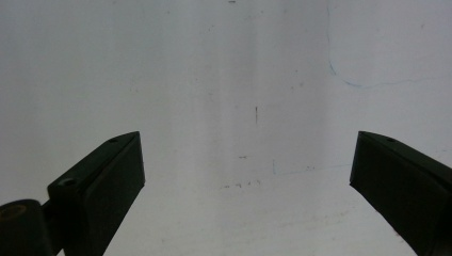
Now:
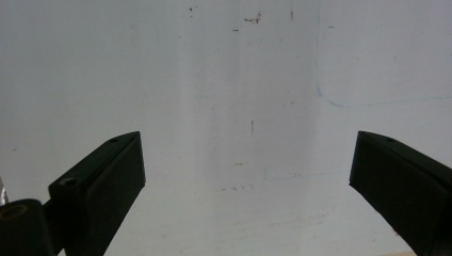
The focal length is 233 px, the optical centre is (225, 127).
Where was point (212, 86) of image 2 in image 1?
[209, 69]
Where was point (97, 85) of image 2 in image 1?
[79, 72]
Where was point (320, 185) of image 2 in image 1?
[337, 178]
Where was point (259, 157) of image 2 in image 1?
[266, 148]
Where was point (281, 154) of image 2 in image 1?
[291, 144]
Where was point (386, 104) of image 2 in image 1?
[412, 82]
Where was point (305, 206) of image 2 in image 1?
[321, 203]
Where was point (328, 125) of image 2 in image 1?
[344, 109]
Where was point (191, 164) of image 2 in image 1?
[189, 159]
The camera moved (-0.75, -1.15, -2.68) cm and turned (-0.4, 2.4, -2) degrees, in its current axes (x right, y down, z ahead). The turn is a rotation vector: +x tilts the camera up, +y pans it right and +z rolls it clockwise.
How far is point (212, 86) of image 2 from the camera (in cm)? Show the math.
In image 1: (209, 69)
Lens distortion: small
With the camera's turn undone = (209, 69) rotated by (0.4, -2.4, 2) degrees = (201, 66)
Shift in y = 66 - 86 = -20 px
Pixels from centre = 66 - 127 = -61 px
Depth = (focal length * move down - pixels from centre * move ahead) / shift = (233 * (-1.15) - (-61) * (-2.68)) / (-20) = (-267.95 - 163.48) / (-20) = -431.43 / (-20) = 21.6 cm
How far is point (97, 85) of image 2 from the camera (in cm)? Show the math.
In image 1: (79, 72)
Lens distortion: small
With the camera's turn undone = (79, 72) rotated by (0.4, -2.4, 2) degrees = (67, 63)
Shift in x = 67 - 97 = -30 px
Pixels from centre = 67 - 225 = -158 px
Depth = (focal length * move right - pixels from centre * move ahead) / shift = (233 * (-0.75) - (-158) * (-2.68)) / (-30) = (-174.75 - 423.44) / (-30) = -598.19 / (-30) = 19.9 cm
